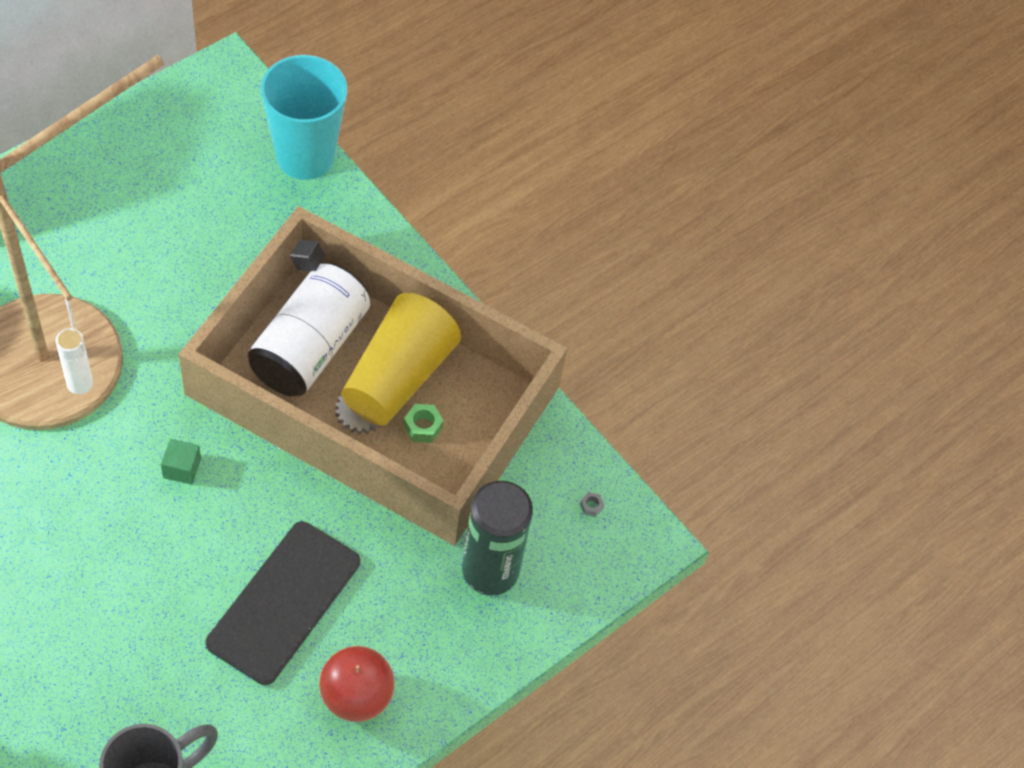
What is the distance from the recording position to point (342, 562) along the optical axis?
1.611m

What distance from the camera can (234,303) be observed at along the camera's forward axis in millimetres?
1664

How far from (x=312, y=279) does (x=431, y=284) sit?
11.4 cm

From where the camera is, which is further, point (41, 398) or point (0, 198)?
point (41, 398)

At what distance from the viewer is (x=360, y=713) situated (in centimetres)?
150.7

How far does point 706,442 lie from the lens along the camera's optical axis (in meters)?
2.624

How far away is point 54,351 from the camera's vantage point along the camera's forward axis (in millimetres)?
1688

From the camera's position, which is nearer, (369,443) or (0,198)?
(0,198)

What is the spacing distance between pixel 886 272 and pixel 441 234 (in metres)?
0.706

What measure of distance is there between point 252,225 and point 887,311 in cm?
129.3

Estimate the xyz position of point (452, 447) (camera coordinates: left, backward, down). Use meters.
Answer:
(0.057, -1.686, 0.060)

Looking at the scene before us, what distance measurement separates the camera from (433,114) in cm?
288.9

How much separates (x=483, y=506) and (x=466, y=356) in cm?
26.3

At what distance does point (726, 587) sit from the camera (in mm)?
2508

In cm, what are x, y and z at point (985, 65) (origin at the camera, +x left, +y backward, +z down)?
(-81.3, -304.8, -54.7)

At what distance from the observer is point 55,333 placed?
169.8 centimetres

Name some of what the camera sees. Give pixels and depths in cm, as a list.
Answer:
- mug (156, 747): 147.2 cm
- battery (74, 361): 142.7 cm

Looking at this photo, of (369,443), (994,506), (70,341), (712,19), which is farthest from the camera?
(712,19)
